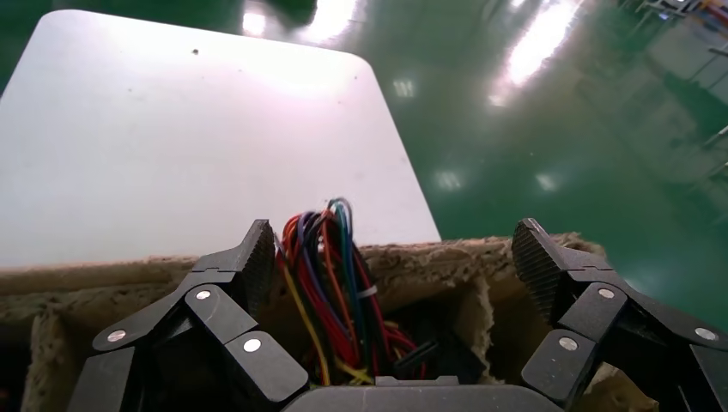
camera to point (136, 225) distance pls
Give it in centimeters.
About 43.9 centimeters
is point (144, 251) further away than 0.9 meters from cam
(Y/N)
N
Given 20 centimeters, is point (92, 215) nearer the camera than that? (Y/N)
N
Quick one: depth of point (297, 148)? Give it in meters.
About 0.597 meters
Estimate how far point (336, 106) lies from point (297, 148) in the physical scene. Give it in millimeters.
About 144 millimeters
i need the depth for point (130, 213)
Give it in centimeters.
About 44.6 centimeters
